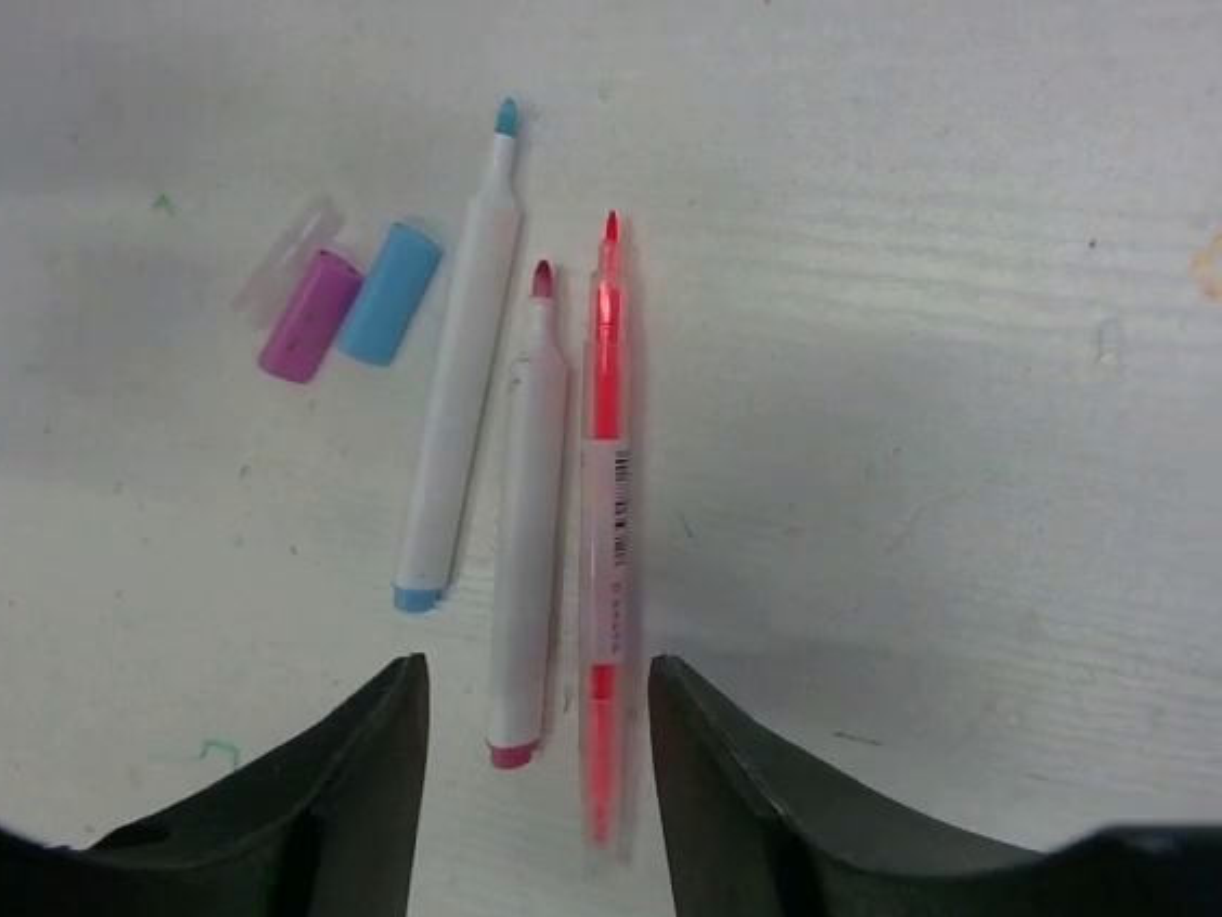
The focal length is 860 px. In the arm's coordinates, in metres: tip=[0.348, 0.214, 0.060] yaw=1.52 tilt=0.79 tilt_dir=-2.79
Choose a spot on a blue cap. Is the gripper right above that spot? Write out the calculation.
Blue cap: pixel (391, 293)
Where the gripper would land: (610, 586)
Gap right in the image ≈ -0.048 m
Gap up in the image ≈ 0.064 m
Image right, in the arm's axes = (cos(yaw), sin(yaw)) = (cos(1.52), sin(1.52)) = (0.051, 0.999)
Image up, in the arm's axes = (-sin(yaw), cos(yaw)) = (-0.999, 0.051)
Move = gap right * image right + gap up * image up = -0.048 * (0.051, 0.999) + 0.064 * (-0.999, 0.051) = (-0.066, -0.045) m
New position = tip + move = (0.348, 0.214) + (-0.066, -0.045) = (0.282, 0.169) m
Length of the move = sqrt((-0.066)^2 + (-0.045)^2) = 0.080 m
Lined up (within 0.02 m)? 0.080 >= 0.02, so no
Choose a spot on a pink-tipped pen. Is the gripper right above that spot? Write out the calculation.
Pink-tipped pen: pixel (529, 521)
Where the gripper would land: (610, 586)
Gap right in the image ≈ -0.016 m
Gap up in the image ≈ 0.014 m
Image right, in the arm's axes = (cos(yaw), sin(yaw)) = (cos(1.52), sin(1.52)) = (0.051, 0.999)
Image up, in the arm's axes = (-sin(yaw), cos(yaw)) = (-0.999, 0.051)
Move = gap right * image right + gap up * image up = -0.016 * (0.051, 0.999) + 0.014 * (-0.999, 0.051) = (-0.015, -0.015) m
New position = tip + move = (0.348, 0.214) + (-0.015, -0.015) = (0.333, 0.199) m
Length of the move = sqrt((-0.015)^2 + (-0.015)^2) = 0.021 m
Lined up (within 0.02 m)? 0.021 >= 0.02, so no
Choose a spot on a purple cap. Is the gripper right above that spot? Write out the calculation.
Purple cap: pixel (306, 317)
Where the gripper would land: (610, 586)
Gap right in the image ≈ -0.070 m
Gap up in the image ≈ 0.059 m
Image right, in the arm's axes = (cos(yaw), sin(yaw)) = (cos(1.52), sin(1.52)) = (0.051, 0.999)
Image up, in the arm's axes = (-sin(yaw), cos(yaw)) = (-0.999, 0.051)
Move = gap right * image right + gap up * image up = -0.070 * (0.051, 0.999) + 0.059 * (-0.999, 0.051) = (-0.063, -0.067) m
New position = tip + move = (0.348, 0.214) + (-0.063, -0.067) = (0.285, 0.147) m
Length of the move = sqrt((-0.063)^2 + (-0.067)^2) = 0.092 m
Lined up (within 0.02 m)? 0.092 >= 0.02, so no
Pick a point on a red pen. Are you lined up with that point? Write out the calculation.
Red pen: pixel (603, 499)
Where the gripper would land: (610, 586)
Gap right in the image ≈ -0.001 m
Gap up in the image ≈ 0.019 m
Image right, in the arm's axes = (cos(yaw), sin(yaw)) = (cos(1.52), sin(1.52)) = (0.051, 0.999)
Image up, in the arm's axes = (-sin(yaw), cos(yaw)) = (-0.999, 0.051)
Move = gap right * image right + gap up * image up = -0.001 * (0.051, 0.999) + 0.019 * (-0.999, 0.051) = (-0.019, 0.000) m
New position = tip + move = (0.348, 0.214) + (-0.019, 0.000) = (0.329, 0.214) m
Length of the move = sqrt((-0.019)^2 + 0.000^2) = 0.019 m
Lined up (within 0.02 m)? 0.019 < 0.02, so yes
